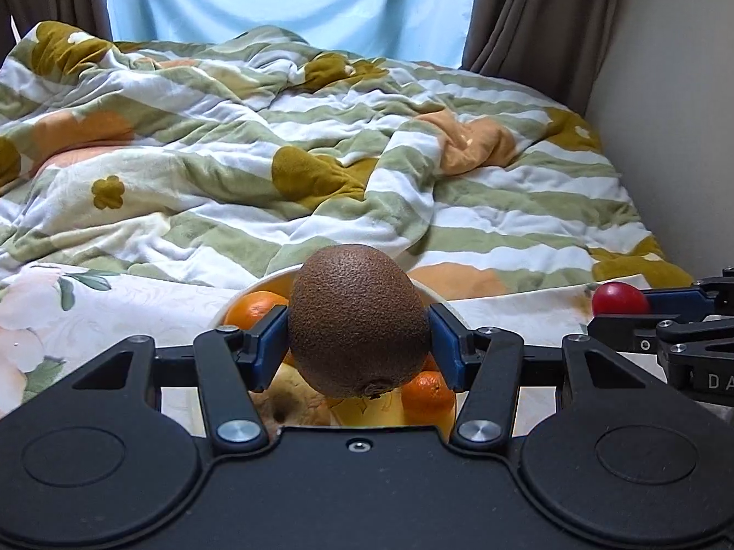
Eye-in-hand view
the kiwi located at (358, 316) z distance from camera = 4.9 in
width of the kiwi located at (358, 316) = 1.8 in
